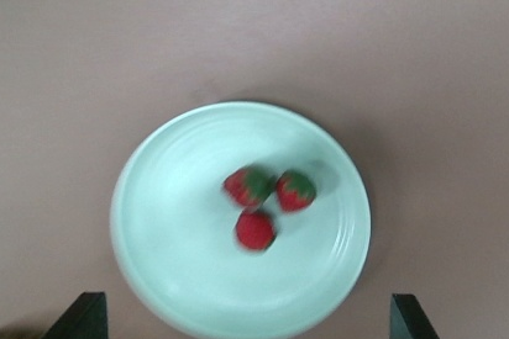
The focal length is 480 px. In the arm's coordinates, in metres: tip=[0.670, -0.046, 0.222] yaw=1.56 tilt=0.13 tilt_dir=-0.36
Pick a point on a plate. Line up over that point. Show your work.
Plate: pixel (164, 266)
Where the gripper would land: (280, 145)
Gap right in the image: about -0.095 m
Gap up in the image: about -0.100 m
Image right, in the arm's axes = (cos(yaw), sin(yaw)) = (cos(1.56), sin(1.56)) = (0.011, 1.000)
Image up, in the arm's axes = (-sin(yaw), cos(yaw)) = (-1.000, 0.011)
Move = gap right * image right + gap up * image up = -0.095 * (0.011, 1.000) + (-0.100) * (-1.000, 0.011) = (0.099, -0.096) m
New position = tip + move = (0.670, -0.046) + (0.099, -0.096) = (0.769, -0.142) m
Length of the move = sqrt(0.099^2 + (-0.096)^2) = 0.138 m
Lined up before moving (within 0.02 m)? 0.138 >= 0.02, so no
